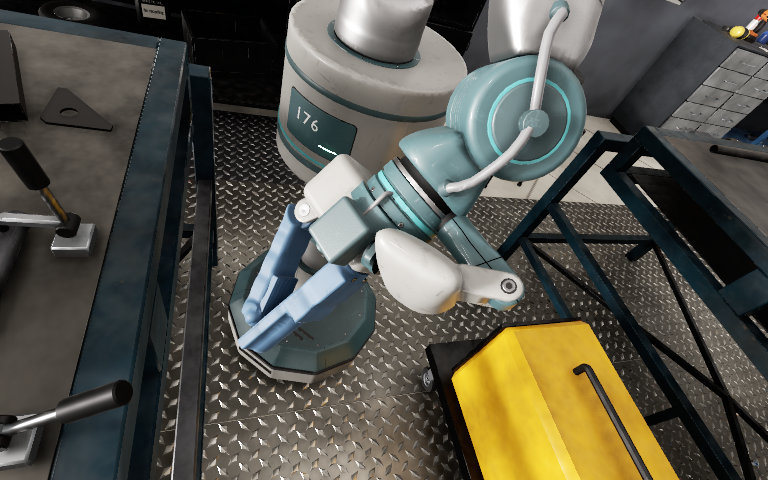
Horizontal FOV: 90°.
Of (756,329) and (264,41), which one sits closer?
(756,329)

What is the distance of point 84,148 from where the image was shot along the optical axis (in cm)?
55.3

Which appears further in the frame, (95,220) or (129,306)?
(95,220)

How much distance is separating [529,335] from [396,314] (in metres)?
0.70

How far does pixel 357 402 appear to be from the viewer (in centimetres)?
137.8

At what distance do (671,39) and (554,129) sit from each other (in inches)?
166.43

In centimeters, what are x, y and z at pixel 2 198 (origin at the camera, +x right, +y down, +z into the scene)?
(-46.8, -5.1, 46.9)

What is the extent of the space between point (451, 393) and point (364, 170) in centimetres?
117.4

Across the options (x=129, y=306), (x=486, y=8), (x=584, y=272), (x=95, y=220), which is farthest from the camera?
(x=486, y=8)

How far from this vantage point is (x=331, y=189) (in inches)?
10.97

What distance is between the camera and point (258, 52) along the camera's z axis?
2063 millimetres

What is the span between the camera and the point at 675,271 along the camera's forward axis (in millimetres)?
2505

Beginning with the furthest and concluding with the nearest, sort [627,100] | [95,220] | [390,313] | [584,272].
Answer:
[627,100] → [584,272] → [390,313] → [95,220]

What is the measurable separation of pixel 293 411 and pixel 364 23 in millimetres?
1190

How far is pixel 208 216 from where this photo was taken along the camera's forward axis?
111.3 centimetres

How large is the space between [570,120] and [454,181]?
76mm

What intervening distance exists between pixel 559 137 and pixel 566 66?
41 millimetres

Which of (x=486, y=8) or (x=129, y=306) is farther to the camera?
(x=486, y=8)

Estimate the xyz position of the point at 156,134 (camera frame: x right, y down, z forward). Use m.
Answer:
(-0.364, -0.169, 0.612)

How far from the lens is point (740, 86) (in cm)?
320.0

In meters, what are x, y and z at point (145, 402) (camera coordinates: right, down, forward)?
(-0.327, 0.223, 0.525)

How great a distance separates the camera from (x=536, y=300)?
1.97 meters

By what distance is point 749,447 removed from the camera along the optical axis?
5.828ft
